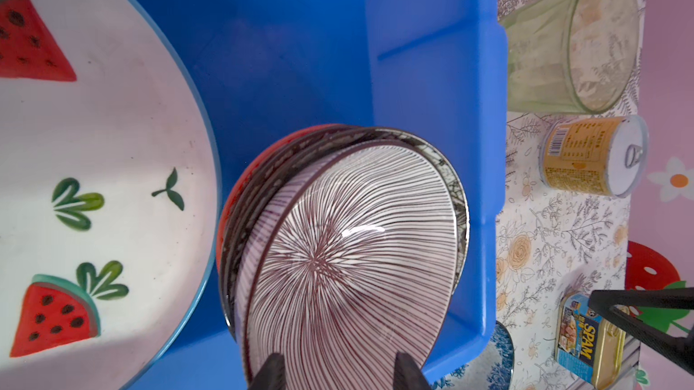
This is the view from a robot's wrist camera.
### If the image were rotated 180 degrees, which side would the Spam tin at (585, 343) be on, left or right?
left

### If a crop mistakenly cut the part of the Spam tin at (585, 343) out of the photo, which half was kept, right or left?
left

